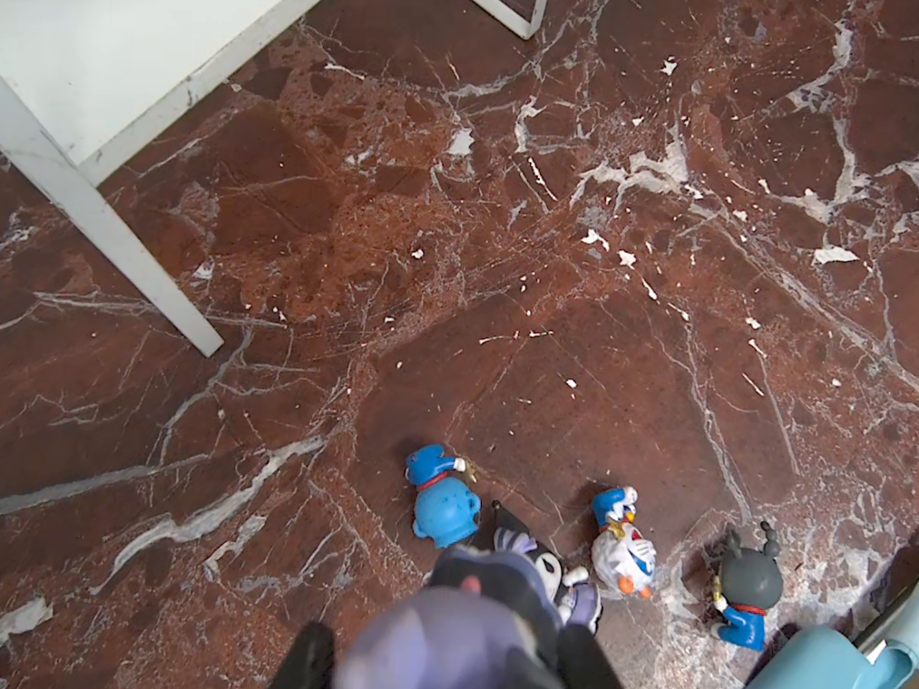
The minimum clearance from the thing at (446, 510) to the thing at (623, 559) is 5.8 centimetres.
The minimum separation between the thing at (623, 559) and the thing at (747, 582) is 3.4 centimetres.
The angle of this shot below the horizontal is 73°.
